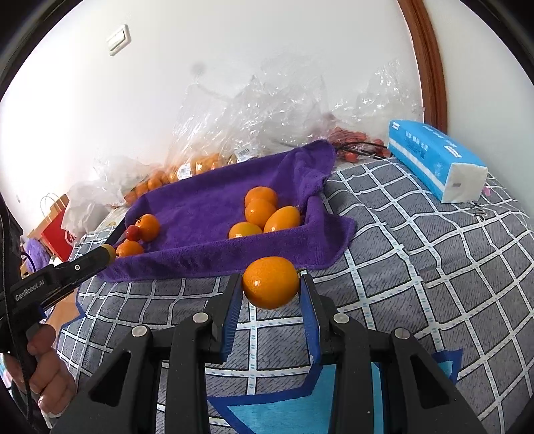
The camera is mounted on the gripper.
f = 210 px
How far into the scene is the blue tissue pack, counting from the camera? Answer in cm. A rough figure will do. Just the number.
18

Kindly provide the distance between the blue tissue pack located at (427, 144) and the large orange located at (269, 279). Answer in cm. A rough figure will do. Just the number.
24

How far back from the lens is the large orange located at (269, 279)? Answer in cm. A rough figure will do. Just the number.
11

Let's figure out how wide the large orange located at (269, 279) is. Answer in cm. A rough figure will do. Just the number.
3

